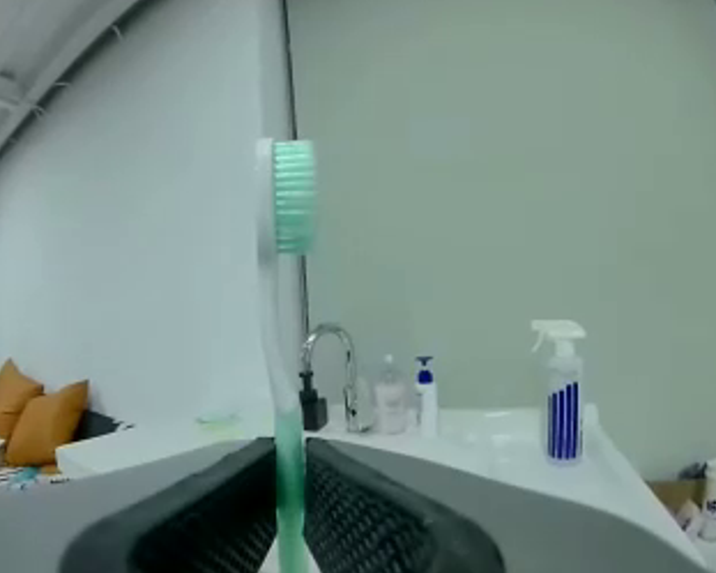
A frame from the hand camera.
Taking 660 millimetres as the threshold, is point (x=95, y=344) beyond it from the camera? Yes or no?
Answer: yes
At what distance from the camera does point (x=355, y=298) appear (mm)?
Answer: 1063 millimetres
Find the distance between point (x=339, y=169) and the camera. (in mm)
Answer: 1096 millimetres
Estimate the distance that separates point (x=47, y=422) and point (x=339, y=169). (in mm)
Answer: 1624 millimetres
